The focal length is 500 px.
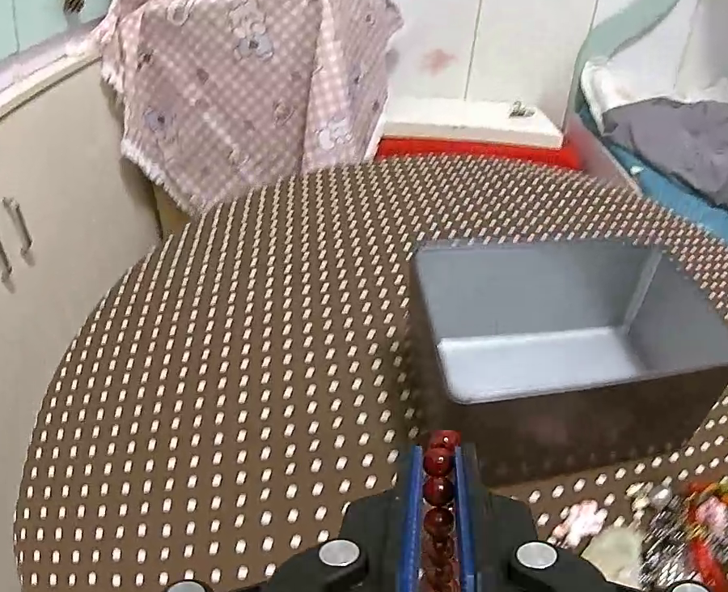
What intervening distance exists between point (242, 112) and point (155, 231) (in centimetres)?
41.2

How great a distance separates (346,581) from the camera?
71 mm

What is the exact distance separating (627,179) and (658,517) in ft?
3.992

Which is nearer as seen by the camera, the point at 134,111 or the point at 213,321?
the point at 213,321

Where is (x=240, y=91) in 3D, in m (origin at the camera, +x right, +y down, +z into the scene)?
(-0.261, -0.416, 0.945)

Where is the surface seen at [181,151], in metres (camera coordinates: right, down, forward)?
(-0.410, -0.320, 1.029)

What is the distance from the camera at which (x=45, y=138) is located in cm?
70.3

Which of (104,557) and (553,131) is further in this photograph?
(553,131)

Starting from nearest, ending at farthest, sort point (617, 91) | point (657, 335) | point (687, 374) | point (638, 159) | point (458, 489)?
1. point (458, 489)
2. point (687, 374)
3. point (657, 335)
4. point (638, 159)
5. point (617, 91)

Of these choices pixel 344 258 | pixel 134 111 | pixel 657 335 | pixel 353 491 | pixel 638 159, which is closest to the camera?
pixel 353 491

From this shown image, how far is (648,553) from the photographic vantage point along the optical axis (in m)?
0.167

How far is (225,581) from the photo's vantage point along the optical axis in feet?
0.564

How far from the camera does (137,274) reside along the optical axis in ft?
1.078

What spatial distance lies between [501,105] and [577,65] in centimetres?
32.2

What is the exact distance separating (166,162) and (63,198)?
30.7cm

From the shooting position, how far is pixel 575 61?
1.502 meters

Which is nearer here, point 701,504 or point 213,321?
point 701,504

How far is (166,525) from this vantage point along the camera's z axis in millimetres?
191

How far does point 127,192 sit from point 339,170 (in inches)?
31.04

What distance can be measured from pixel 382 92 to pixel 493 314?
1.272m

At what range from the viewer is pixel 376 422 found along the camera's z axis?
0.771ft

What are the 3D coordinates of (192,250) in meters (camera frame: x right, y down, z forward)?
(-0.124, -0.034, 0.347)

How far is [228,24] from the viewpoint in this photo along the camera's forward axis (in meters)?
0.864
